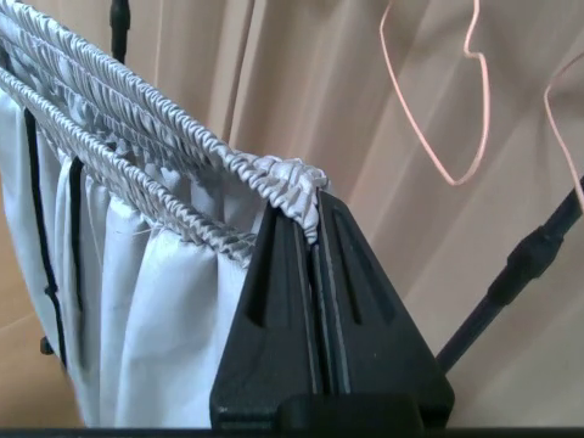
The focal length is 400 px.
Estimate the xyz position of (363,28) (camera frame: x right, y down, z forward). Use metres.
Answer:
(0.105, -0.283, 0.584)

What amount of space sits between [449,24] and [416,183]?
23.8cm

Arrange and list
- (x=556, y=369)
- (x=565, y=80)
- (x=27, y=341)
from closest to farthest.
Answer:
(x=565, y=80) → (x=556, y=369) → (x=27, y=341)

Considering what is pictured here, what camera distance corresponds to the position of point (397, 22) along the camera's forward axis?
553 millimetres

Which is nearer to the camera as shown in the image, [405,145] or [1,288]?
[405,145]

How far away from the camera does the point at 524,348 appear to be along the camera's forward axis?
670mm

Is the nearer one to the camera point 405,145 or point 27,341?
point 405,145

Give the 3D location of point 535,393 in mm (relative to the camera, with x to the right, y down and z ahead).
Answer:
(428, 307, 698)

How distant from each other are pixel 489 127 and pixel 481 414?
554 millimetres

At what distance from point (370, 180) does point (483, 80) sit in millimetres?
238

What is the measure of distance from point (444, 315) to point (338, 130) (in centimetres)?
39.1

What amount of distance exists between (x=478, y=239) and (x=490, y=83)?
0.24 metres

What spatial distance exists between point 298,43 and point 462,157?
320mm

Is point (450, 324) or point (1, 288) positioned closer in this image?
point (450, 324)

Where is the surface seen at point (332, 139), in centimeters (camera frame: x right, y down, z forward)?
(7.0, -13.9, 68.9)

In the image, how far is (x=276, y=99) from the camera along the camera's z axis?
27.78 inches

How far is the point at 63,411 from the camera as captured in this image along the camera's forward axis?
84.1cm

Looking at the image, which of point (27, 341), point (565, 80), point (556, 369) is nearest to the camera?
point (565, 80)

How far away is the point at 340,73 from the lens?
636mm

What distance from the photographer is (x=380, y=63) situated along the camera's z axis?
0.59 m

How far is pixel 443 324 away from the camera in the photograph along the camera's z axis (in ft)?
2.44

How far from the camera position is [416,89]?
0.59m

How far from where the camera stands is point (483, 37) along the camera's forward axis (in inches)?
20.70
